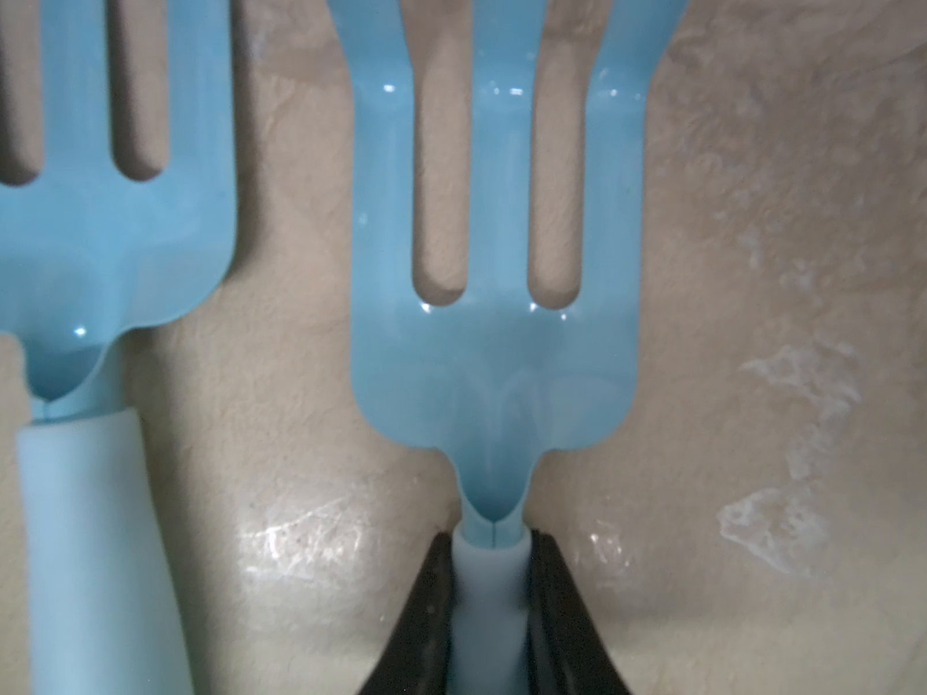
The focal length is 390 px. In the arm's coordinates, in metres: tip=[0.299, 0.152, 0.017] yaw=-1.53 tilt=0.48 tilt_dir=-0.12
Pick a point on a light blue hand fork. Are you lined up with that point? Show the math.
Light blue hand fork: pixel (495, 373)
Where the gripper would land: (495, 567)
Error right in the picture ≈ -0.001 m
Error up in the picture ≈ 0.044 m
Picture right, in the arm's axes = (cos(yaw), sin(yaw)) = (cos(-1.53), sin(-1.53)) = (0.041, -0.999)
Picture up, in the arm's axes = (-sin(yaw), cos(yaw)) = (0.999, 0.041)
Move = error right × picture right + error up × picture up = -0.001 × (0.041, -0.999) + 0.044 × (0.999, 0.041) = (0.044, 0.003) m
Goal = tip + move = (0.299, 0.152) + (0.044, 0.003) = (0.343, 0.155) m
Length of the move = √(0.044² + 0.003²) = 0.044 m
Lined up (within 0.02 m)? 0.044 ≥ 0.02, so no
